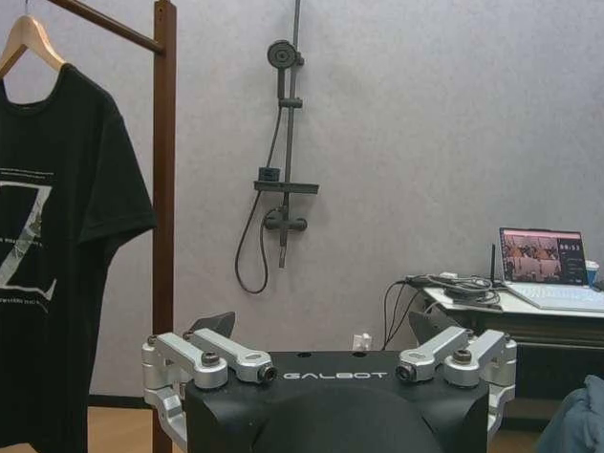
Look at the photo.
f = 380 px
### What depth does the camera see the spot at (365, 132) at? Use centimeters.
Looks like 168.7 centimeters.

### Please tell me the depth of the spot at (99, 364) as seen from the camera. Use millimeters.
1772 millimeters or so.

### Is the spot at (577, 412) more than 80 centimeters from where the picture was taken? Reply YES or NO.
YES.

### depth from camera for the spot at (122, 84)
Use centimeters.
It's 168.2 centimeters away.

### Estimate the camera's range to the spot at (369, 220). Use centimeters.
Around 171.9 centimeters.

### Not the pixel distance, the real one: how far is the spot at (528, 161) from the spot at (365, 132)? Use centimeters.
Roughly 75.2 centimeters in a straight line.

